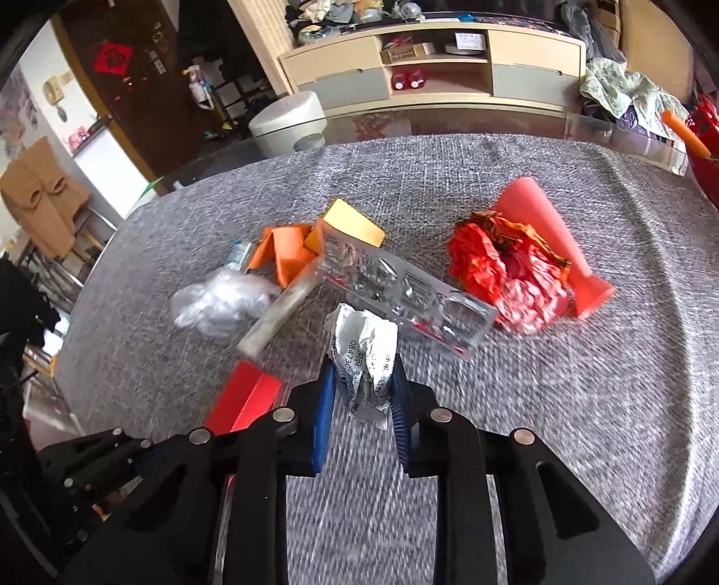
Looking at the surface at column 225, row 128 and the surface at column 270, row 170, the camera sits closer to the surface at column 270, row 170.
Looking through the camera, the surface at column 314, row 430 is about 7.4 centimeters away.
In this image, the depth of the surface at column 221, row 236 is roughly 24.8 centimeters.
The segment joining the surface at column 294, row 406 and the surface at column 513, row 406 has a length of 10.2 centimeters.
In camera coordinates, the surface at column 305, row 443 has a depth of 7.0 centimeters.
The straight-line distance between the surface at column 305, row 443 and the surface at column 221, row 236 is 23.9 centimeters.
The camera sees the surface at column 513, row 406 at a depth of 11.2 centimeters.
